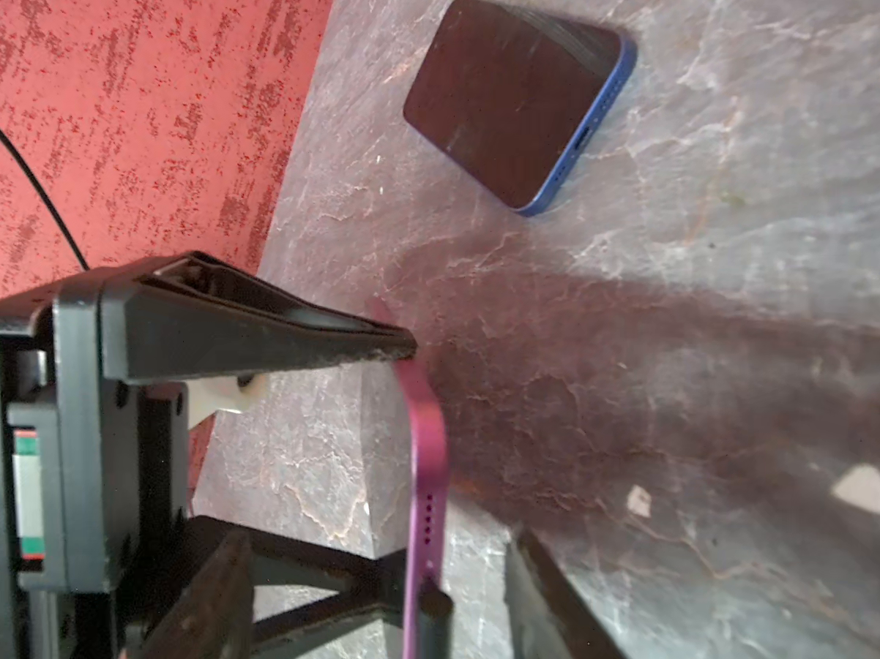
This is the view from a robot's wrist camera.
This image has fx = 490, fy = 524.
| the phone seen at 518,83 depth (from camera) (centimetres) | 22 |
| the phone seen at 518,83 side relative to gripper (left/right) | right |
